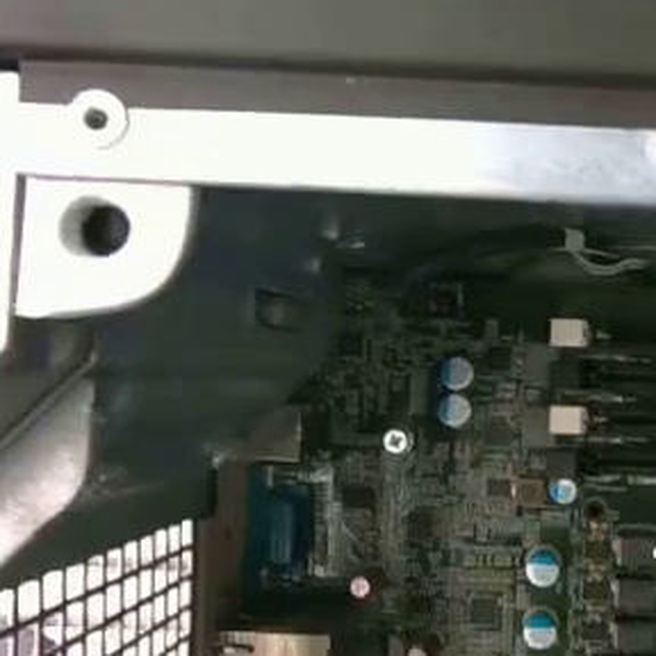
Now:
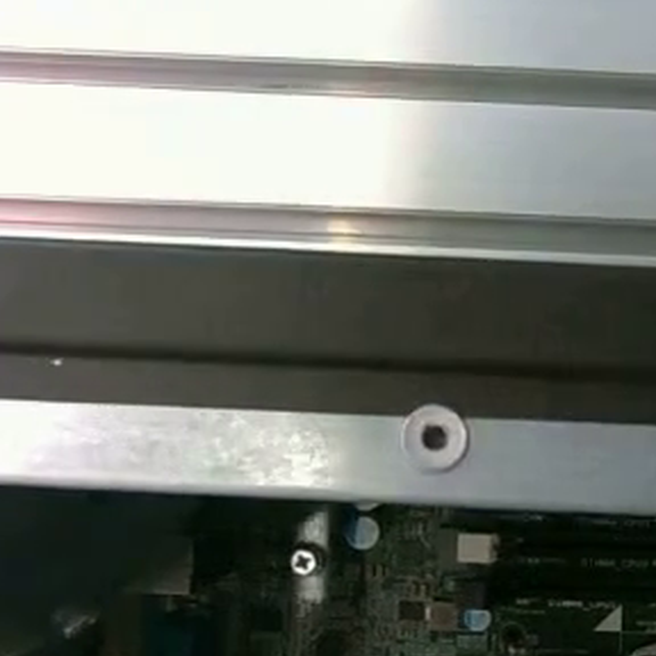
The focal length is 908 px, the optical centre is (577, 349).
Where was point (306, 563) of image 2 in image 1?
[398, 442]
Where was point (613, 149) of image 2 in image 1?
out of view
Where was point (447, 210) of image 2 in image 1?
hidden
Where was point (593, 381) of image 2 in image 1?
out of view
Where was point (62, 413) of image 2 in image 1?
[355, 125]
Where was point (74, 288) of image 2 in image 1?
[369, 12]
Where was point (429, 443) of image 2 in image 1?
out of view
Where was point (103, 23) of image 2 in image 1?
out of view
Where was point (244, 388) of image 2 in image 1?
[516, 103]
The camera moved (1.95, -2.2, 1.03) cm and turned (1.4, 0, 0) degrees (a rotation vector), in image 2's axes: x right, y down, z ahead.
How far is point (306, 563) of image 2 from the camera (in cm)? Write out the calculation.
Match in image 1: (398, 442)
Lens distortion: small
Corrected for the turn = (398, 442) rotated by (-1.4, 0, 0) degrees = (397, 464)
Parallax in y = 464 - 563 = -99 px
Pixels from centre = 464 - 349 = 115 px
Depth = (focal length * move down - pixels from centre * move ahead) / parallax = (908 * (-2.2) - 115 * 1.03) / (-99) = (-1997.6 - 118.45) / (-99) = -2116.05 / (-99) = 21.4 cm
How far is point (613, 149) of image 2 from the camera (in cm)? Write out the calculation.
Match in image 1: out of view, so can't triangulate
Depth ~ 24.8 cm
